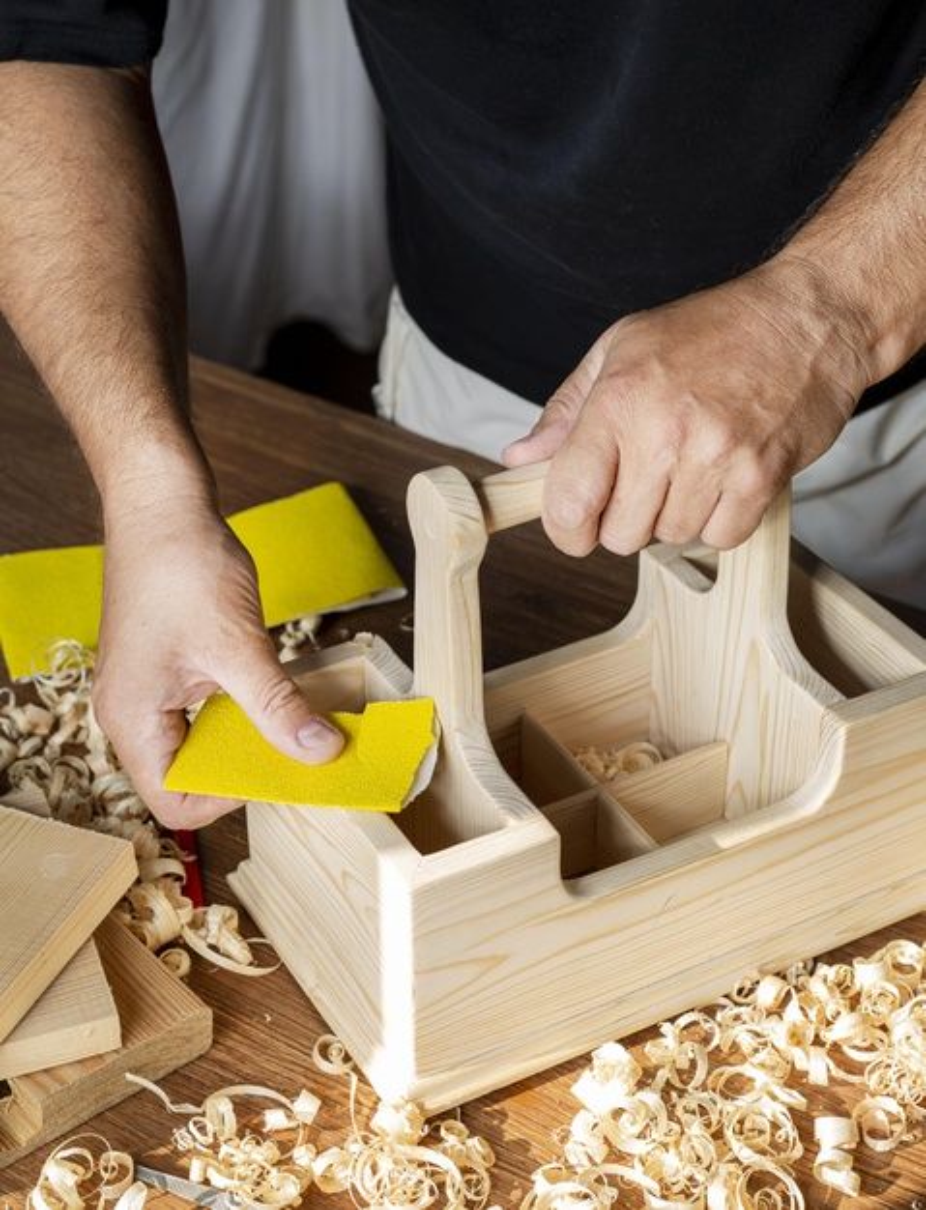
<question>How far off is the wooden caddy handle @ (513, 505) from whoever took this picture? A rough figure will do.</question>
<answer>0.96 m</answer>
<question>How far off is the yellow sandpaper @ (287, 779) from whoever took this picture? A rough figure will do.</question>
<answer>0.97 m</answer>
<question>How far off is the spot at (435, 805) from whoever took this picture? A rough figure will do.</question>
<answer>1.01 m</answer>
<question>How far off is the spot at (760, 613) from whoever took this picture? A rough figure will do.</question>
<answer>1.05 m</answer>
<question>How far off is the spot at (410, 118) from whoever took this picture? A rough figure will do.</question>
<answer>1.32 m</answer>
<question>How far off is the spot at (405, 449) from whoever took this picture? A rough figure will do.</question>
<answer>1.35 m</answer>
